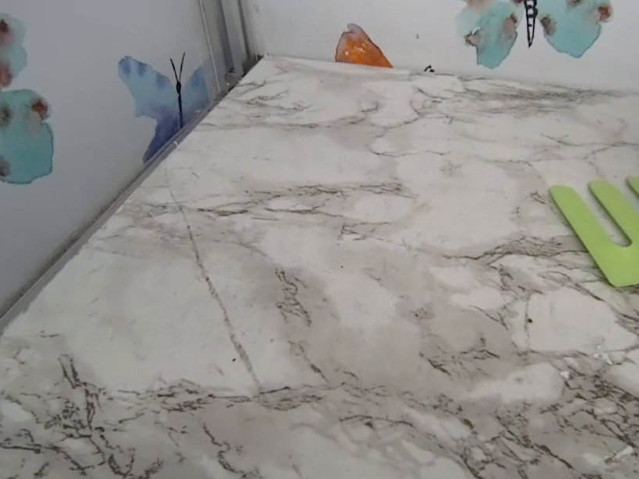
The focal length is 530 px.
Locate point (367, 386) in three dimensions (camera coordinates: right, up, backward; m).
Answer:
(0.023, -0.061, -0.234)

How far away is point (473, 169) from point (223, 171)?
16.9 centimetres

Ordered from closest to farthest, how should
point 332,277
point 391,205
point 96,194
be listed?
point 332,277, point 391,205, point 96,194

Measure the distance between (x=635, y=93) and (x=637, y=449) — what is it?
33.7 cm

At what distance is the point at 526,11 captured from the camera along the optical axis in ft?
1.41

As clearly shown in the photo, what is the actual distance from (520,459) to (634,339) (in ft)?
0.28

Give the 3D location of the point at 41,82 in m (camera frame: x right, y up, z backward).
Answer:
(-0.177, 0.096, -0.372)

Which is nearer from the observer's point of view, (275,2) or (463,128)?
(463,128)

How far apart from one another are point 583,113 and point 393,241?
20.9cm

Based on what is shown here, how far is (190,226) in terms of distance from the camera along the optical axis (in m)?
0.33

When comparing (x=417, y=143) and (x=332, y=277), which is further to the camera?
(x=417, y=143)

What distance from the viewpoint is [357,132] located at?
38.9cm

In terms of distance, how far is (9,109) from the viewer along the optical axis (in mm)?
354

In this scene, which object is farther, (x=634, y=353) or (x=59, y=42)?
(x=59, y=42)

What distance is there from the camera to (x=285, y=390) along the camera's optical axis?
0.24m

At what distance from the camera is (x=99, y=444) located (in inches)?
9.04

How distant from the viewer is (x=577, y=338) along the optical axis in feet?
0.78

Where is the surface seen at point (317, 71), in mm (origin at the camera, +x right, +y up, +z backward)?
(2, 141, -474)

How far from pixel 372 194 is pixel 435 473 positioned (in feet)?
0.56

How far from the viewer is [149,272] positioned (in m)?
0.30

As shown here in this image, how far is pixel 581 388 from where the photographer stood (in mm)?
220

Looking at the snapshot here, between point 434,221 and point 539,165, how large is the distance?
0.309 ft

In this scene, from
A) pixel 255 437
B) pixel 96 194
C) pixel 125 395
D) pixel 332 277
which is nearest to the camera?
pixel 255 437
